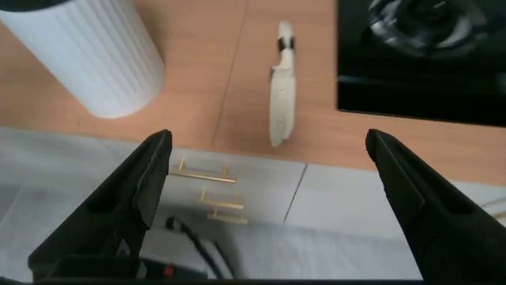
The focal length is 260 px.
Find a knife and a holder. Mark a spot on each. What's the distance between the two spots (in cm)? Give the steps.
Knife: at (282, 87), depth ~ 43.1 cm
Holder: at (87, 55), depth ~ 32.5 cm
Offset in the image plane ~ 26.2 cm
Depth offset = 43.1 - 32.5 = 10.6 cm
Total distance = sqrt(offset in the image plane**2 + depth offset**2) = sqrt(26.2**2 + 10.6**2) = 28.3 cm
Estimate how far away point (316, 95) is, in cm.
43.7
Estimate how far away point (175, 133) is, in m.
0.412
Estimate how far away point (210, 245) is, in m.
1.080
